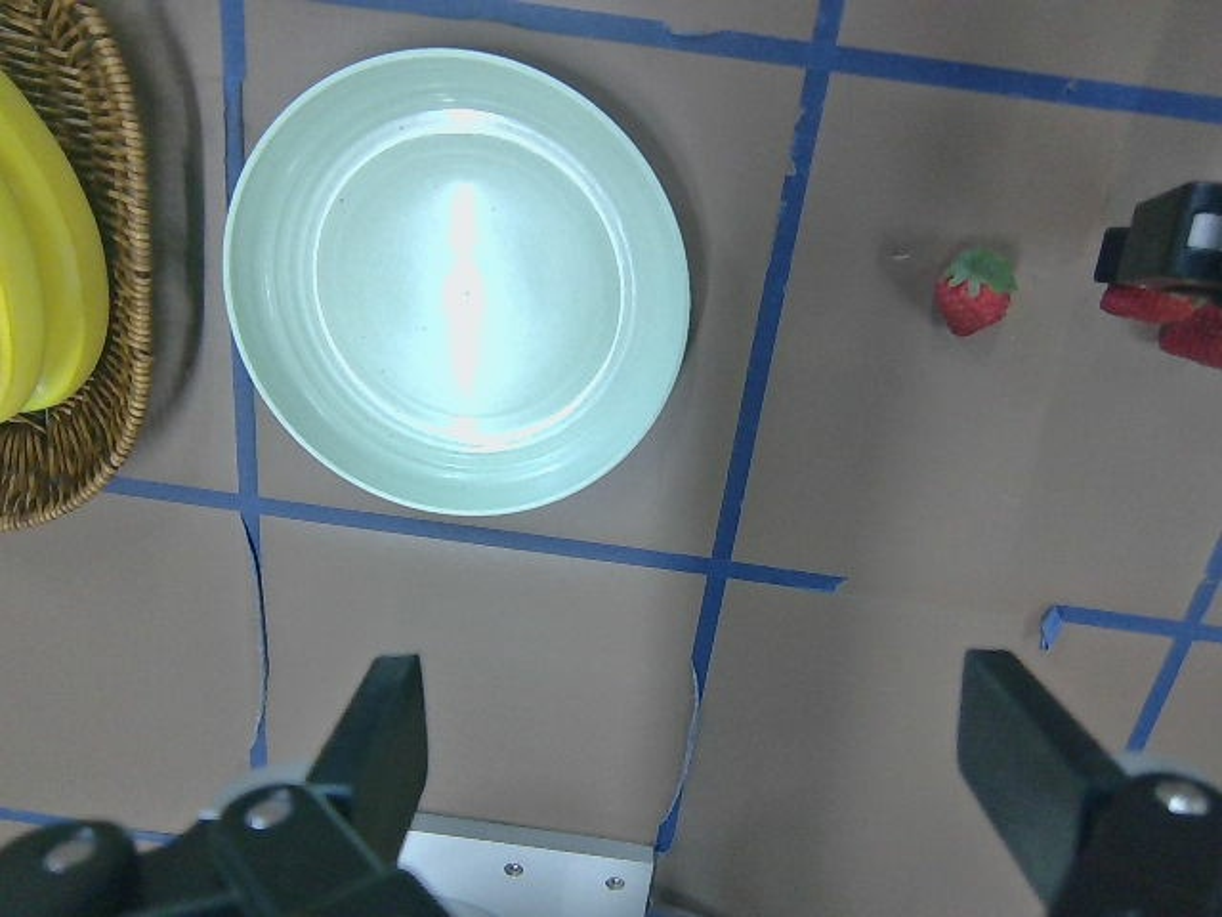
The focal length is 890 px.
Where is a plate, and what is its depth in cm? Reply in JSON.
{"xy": [461, 300], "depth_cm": 39.1}
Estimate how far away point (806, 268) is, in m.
0.385
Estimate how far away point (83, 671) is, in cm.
49.3
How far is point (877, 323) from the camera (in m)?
0.393
